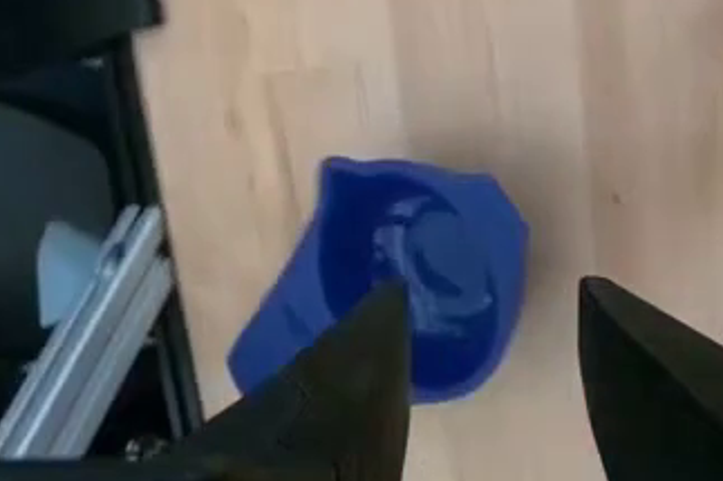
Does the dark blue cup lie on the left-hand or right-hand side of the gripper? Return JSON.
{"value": "left"}
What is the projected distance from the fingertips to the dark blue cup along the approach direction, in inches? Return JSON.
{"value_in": 1.8}
